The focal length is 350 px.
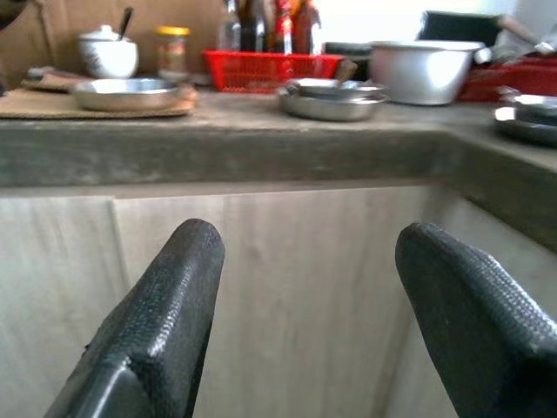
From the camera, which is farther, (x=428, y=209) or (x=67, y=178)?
(x=428, y=209)

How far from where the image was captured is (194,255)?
0.260 ft

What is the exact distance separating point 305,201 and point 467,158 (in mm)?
230

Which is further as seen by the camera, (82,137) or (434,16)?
(434,16)

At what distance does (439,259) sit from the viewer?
81mm

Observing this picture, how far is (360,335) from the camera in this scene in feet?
2.21

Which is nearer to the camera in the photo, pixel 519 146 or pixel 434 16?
pixel 519 146

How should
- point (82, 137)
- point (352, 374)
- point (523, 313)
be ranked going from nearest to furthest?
1. point (523, 313)
2. point (82, 137)
3. point (352, 374)

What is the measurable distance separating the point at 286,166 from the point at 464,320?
1.402ft

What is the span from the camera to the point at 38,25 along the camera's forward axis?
2.677ft

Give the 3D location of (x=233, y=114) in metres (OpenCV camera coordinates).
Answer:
(-0.067, -0.138, 0.536)

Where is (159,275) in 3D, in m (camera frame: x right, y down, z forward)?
(-0.024, 0.014, 0.071)

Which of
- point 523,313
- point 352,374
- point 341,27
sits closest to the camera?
point 523,313

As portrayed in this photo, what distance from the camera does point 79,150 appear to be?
430mm

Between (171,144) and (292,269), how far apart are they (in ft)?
0.88

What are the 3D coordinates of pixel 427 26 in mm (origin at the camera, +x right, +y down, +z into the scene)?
(427, -511, 1002)

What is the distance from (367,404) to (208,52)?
83.0cm

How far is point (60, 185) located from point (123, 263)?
0.14 m

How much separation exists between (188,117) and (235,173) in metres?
0.10

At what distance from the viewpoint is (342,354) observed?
0.69 m

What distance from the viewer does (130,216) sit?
1.573ft

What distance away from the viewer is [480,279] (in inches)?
2.70

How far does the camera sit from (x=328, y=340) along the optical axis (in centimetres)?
66.2
